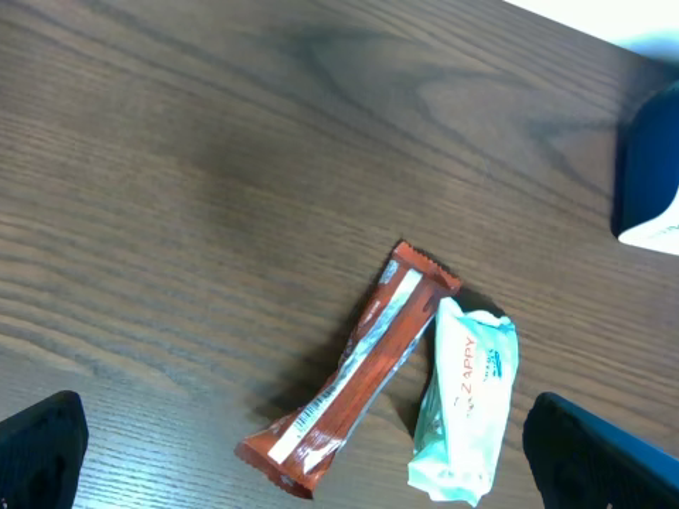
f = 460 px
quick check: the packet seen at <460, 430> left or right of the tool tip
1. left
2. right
2.
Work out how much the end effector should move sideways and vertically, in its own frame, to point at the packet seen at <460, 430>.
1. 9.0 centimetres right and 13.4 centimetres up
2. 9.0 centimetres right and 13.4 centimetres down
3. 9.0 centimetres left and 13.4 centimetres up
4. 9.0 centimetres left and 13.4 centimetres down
2.
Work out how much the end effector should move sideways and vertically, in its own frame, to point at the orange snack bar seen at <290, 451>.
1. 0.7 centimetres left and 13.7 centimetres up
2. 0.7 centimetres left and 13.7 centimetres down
2.
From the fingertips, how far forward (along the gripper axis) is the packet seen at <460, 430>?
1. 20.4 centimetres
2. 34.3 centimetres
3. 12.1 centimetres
3.
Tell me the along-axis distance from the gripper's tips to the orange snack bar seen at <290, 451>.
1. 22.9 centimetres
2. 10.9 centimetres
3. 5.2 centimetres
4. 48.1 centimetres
2.
